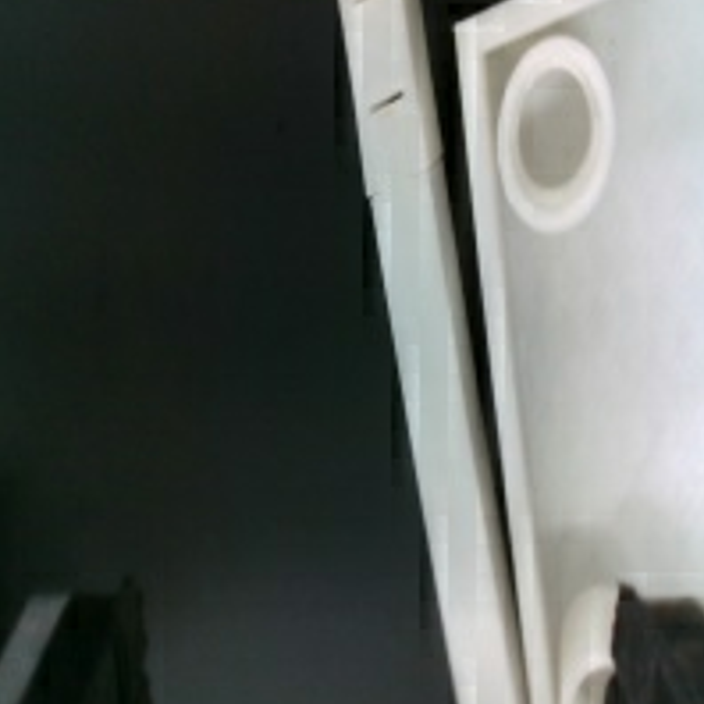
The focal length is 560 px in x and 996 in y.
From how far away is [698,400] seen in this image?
19.7 centimetres

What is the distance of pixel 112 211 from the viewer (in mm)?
257

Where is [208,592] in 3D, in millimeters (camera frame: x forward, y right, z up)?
(277, -71, -67)

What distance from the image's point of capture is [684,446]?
0.201m

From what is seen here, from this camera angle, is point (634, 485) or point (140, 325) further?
point (140, 325)

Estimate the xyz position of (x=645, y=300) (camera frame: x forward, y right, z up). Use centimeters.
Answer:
(19.7, 10.1, 1.0)

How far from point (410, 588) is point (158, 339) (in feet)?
0.433

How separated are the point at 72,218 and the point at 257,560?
0.415 ft

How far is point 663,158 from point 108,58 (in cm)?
22.0

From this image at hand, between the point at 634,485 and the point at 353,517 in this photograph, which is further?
the point at 353,517

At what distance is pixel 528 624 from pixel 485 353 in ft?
0.184

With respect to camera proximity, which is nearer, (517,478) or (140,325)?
(517,478)

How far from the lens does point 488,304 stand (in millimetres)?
187

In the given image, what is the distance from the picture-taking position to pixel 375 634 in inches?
9.92

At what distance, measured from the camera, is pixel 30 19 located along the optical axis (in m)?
0.254

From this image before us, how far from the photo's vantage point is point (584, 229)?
0.199 m

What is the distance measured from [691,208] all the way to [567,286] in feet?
0.133

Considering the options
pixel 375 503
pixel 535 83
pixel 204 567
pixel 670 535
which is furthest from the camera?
pixel 204 567

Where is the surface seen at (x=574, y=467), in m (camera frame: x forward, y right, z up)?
(0.214, 0.084, -0.024)

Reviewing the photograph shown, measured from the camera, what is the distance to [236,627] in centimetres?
27.5

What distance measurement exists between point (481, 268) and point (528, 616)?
73 millimetres

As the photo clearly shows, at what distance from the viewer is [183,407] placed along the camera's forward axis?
0.864 feet

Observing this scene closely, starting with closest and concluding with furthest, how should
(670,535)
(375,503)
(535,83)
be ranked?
(535,83) → (670,535) → (375,503)
